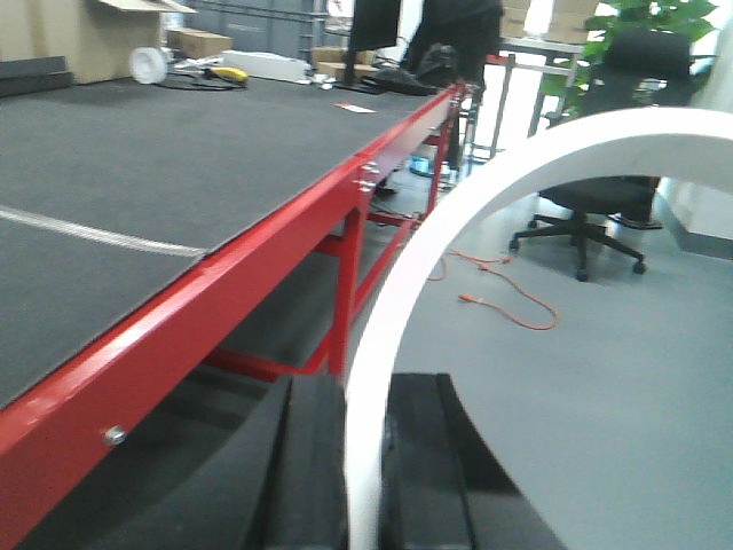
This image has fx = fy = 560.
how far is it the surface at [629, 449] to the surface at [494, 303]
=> Just about 943 mm.
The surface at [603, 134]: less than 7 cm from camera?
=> no
